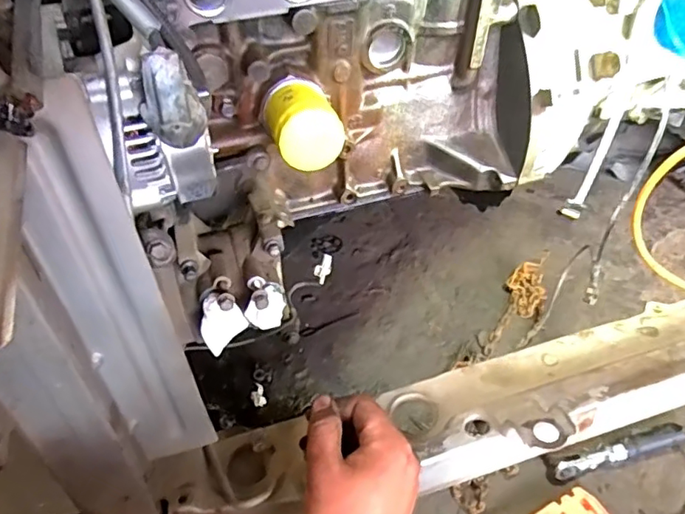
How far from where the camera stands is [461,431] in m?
0.511

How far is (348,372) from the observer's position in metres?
1.170

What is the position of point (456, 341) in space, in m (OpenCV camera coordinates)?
(0.241, 0.179, 1.188)

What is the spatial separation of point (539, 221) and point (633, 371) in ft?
3.102

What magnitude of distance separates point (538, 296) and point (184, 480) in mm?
950

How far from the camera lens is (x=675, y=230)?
4.627 ft

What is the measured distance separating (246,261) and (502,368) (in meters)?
0.281

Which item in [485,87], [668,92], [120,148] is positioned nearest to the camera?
[120,148]

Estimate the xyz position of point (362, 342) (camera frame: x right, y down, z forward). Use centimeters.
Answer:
(4.5, 18.8, 123.9)

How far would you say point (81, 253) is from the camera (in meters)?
0.331

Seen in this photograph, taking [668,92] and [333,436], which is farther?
[668,92]

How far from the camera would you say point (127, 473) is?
1.401 feet

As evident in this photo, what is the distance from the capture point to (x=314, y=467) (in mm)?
398

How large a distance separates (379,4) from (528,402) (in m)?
0.404

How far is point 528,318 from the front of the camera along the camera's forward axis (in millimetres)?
1210

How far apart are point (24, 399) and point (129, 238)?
0.407 ft

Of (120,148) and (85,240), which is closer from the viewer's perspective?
(85,240)

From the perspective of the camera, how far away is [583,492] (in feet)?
3.103

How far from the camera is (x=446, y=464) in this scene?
49.6cm

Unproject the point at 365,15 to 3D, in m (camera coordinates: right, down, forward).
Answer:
(0.022, -0.234, 0.543)

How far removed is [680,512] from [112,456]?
3.114ft

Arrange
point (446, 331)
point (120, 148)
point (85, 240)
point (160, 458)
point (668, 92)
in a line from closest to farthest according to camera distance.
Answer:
1. point (85, 240)
2. point (120, 148)
3. point (160, 458)
4. point (668, 92)
5. point (446, 331)

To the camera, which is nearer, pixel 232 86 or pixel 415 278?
pixel 232 86
